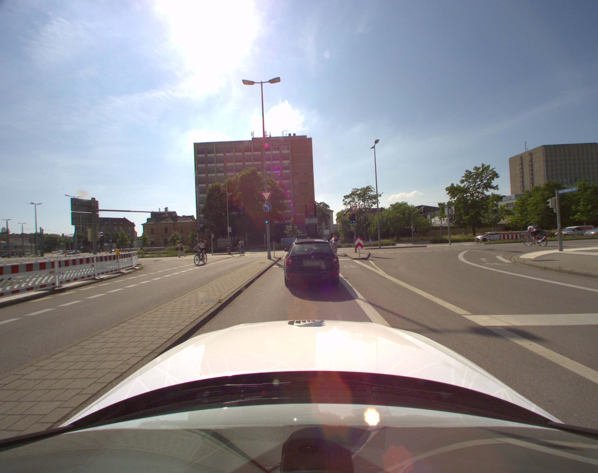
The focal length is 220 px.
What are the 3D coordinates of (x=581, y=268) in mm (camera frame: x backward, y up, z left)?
(-8063, -1175, -10027)

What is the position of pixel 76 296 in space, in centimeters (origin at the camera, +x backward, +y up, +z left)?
(-726, -195, 737)

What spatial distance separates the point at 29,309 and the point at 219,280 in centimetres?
472

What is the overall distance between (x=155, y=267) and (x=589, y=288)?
21.1 metres

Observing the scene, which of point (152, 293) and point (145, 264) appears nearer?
point (152, 293)

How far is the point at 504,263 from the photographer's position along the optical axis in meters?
10.6

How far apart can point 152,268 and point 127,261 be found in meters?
2.23

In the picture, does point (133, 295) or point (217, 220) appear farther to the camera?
point (217, 220)

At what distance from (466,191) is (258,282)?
5473 cm

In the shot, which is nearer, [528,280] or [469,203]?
[528,280]

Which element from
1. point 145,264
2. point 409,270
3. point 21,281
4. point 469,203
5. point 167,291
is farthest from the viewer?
point 469,203

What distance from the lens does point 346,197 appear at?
6932cm

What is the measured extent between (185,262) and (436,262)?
18412 millimetres

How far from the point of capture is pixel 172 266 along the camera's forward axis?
53.0 ft

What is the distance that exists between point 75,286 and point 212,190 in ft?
154

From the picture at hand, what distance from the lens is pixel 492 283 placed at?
6773mm

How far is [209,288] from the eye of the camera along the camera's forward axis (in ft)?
21.1

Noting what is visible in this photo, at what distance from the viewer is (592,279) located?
22.5ft

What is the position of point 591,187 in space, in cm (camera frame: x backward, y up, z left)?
(-5465, 1136, -7040)

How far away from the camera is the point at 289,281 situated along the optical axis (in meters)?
7.09

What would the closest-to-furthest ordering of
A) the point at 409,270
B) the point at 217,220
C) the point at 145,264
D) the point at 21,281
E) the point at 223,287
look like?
the point at 223,287 < the point at 409,270 < the point at 21,281 < the point at 145,264 < the point at 217,220

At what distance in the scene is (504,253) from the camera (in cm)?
1370

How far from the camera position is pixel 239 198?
51.2 meters
